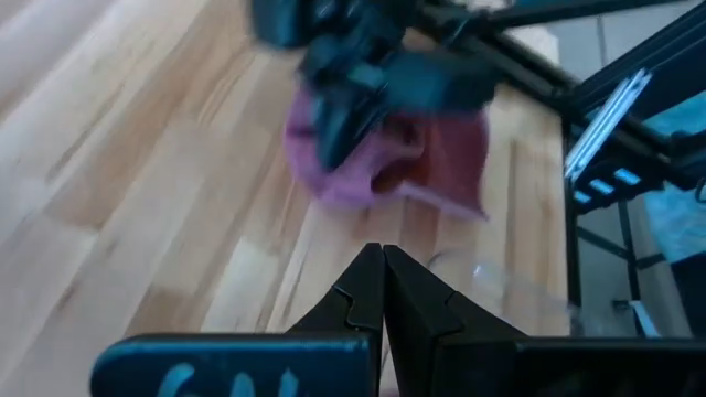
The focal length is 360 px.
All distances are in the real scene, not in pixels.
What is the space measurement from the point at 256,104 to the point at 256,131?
30 millimetres

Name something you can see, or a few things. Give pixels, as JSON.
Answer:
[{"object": "bunched hat", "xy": [442, 154]}]

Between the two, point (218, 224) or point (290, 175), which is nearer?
point (218, 224)

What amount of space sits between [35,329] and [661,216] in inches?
102.18

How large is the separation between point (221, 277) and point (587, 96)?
520 millimetres

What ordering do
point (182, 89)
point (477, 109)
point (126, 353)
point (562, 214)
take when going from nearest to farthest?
point (126, 353) < point (477, 109) < point (182, 89) < point (562, 214)

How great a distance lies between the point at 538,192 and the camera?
453mm

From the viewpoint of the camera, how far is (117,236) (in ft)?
0.824

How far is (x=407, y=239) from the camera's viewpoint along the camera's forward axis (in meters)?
0.348

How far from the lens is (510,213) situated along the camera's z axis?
418mm

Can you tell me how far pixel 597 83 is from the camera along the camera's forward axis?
18.82 inches

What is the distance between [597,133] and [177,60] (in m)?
0.507

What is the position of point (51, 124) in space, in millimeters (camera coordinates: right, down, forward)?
(-224, -57, 260)

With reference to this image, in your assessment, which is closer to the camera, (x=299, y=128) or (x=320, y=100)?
(x=320, y=100)

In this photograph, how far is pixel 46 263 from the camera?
9.06 inches

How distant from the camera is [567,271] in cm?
42.1

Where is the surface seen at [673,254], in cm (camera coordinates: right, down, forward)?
(170.0, 28.1, 188.9)

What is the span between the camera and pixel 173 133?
293mm
